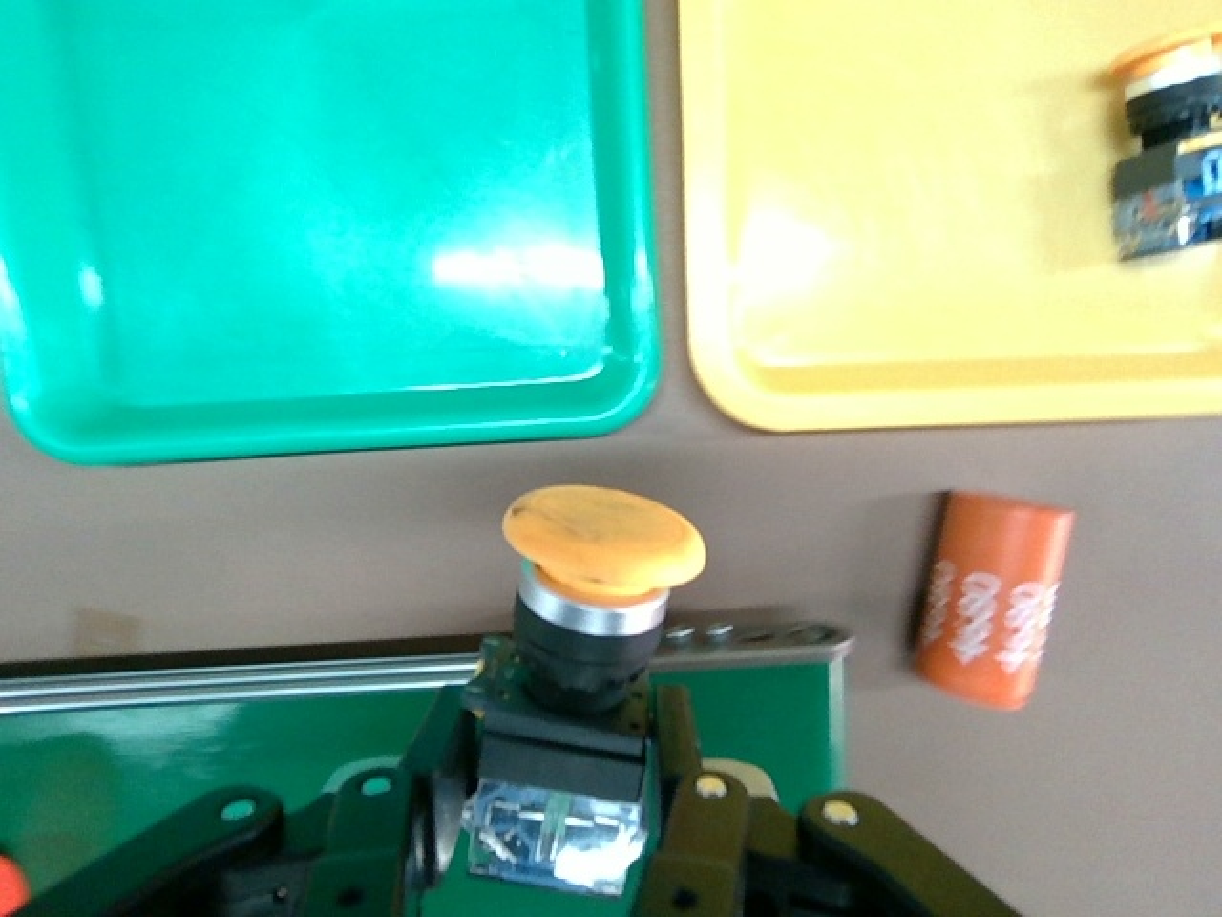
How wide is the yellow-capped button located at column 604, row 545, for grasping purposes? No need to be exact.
4cm
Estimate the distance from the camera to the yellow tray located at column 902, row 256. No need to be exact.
30cm
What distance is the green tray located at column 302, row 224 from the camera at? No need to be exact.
30cm
